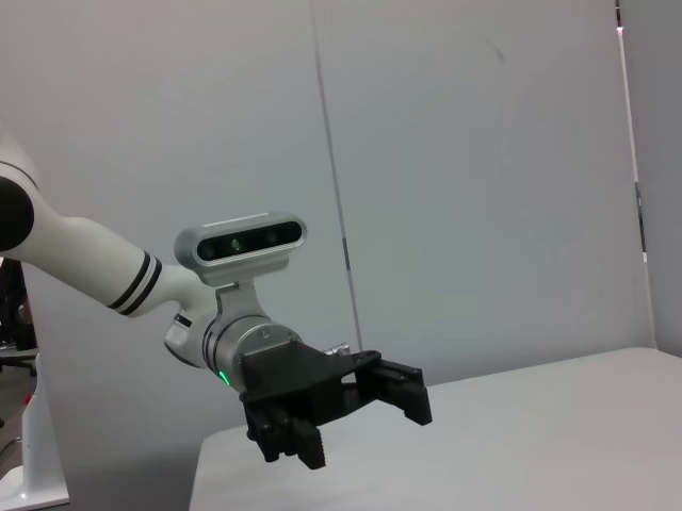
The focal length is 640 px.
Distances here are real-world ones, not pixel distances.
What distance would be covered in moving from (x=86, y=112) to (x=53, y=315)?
0.855 ft

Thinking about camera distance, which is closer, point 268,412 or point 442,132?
point 268,412

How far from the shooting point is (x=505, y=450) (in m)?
0.626

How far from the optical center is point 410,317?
35.19 inches

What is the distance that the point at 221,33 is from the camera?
81.8 cm

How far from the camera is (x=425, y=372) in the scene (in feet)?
2.955

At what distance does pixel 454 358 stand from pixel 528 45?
435mm

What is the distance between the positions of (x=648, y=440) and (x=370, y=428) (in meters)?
0.287

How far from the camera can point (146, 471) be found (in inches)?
33.71

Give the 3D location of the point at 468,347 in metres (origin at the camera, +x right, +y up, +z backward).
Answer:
(0.168, -0.127, -0.902)

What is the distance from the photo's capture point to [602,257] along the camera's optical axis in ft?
2.959

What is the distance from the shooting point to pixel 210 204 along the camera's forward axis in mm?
841

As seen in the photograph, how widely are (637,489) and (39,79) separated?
78.3cm

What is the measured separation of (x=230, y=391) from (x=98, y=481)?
20.7 centimetres

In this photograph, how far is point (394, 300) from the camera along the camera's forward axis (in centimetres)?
89.0

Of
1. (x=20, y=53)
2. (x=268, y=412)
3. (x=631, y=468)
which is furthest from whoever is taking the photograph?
(x=20, y=53)

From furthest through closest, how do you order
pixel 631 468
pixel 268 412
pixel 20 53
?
pixel 20 53 > pixel 631 468 > pixel 268 412

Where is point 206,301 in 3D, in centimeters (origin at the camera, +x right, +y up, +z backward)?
(-12.7, -4.0, -57.7)

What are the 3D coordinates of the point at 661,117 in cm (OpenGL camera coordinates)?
(39.0, 17.4, -81.3)

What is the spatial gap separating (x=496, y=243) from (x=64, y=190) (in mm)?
570

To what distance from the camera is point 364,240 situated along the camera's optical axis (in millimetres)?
877

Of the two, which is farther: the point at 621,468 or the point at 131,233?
the point at 131,233
